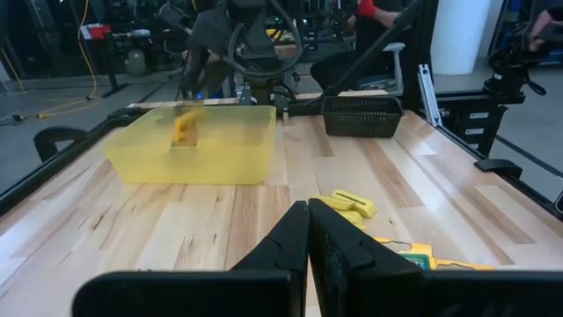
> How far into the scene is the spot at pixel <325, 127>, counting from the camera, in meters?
Maybe 0.575 m.
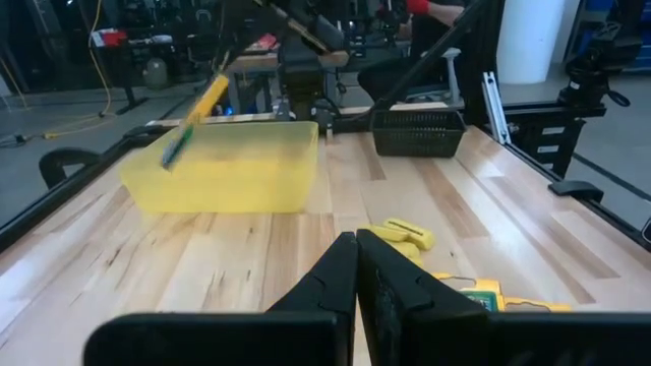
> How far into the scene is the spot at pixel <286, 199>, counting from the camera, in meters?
Maybe 0.424 m.
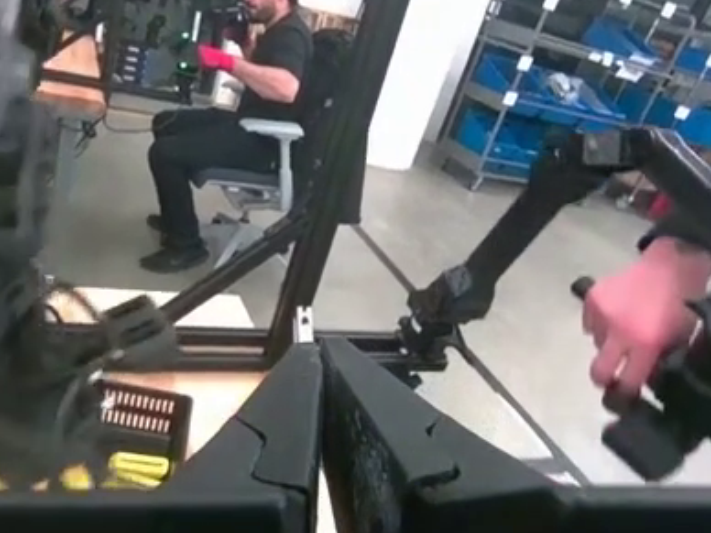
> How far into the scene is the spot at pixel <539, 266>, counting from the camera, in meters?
Maybe 3.834 m.
